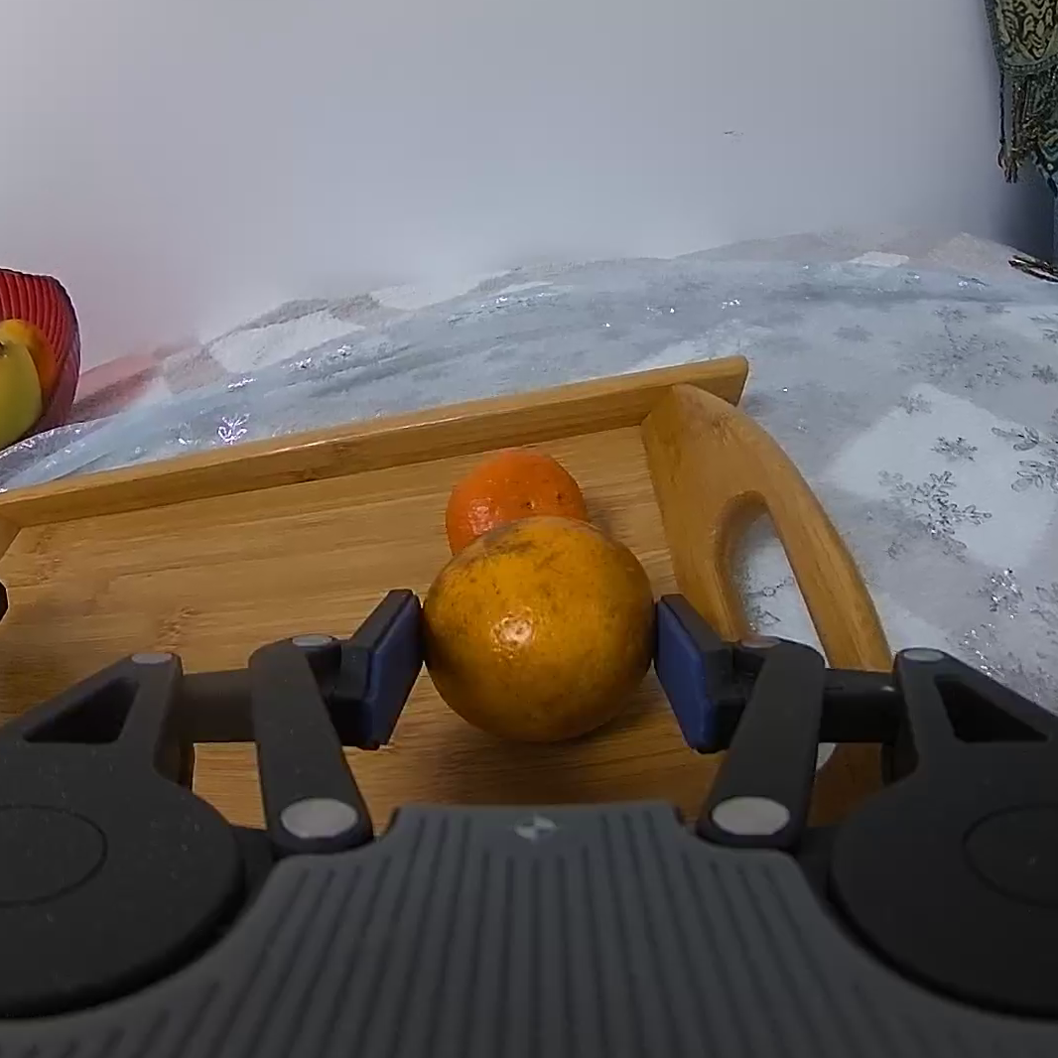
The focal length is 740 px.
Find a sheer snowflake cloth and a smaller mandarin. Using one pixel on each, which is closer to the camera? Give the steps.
Sheer snowflake cloth: at (1044, 441), depth ≈ 23.5 cm
Smaller mandarin: at (515, 495), depth ≈ 19.9 cm
Depths: 19.9 < 23.5
Answer: smaller mandarin
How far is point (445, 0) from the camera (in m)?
0.459
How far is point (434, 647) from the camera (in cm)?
13.3
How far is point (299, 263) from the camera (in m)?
0.561
